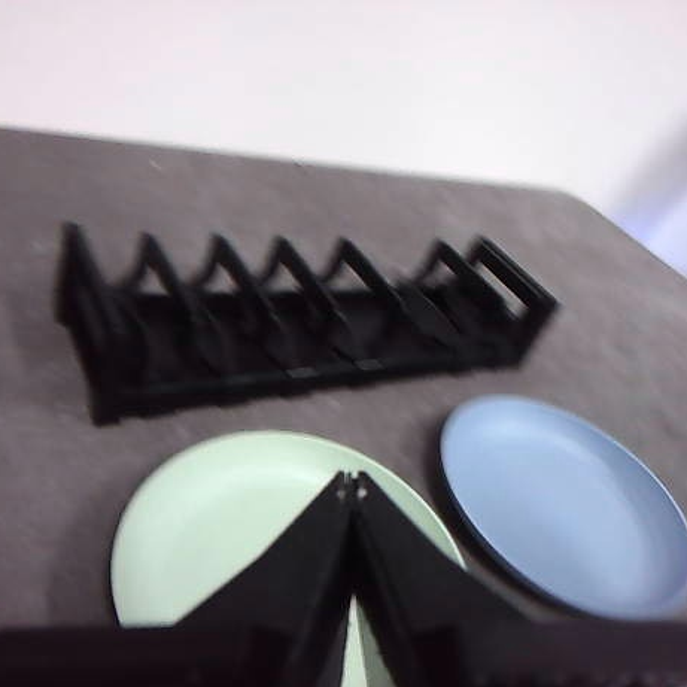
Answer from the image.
required lateral move for the blue plate seen at <564, 502> ... right
TCP lateral offset to the green plate seen at <221, 514> ... left by 7.7 cm
the blue plate seen at <564, 502> forward separation from the gripper tips along the gripper's axis ... 33.5 cm
hand-cam up/down offset from the tool axis to the blue plate seen at <564, 502> ... down by 21.5 cm
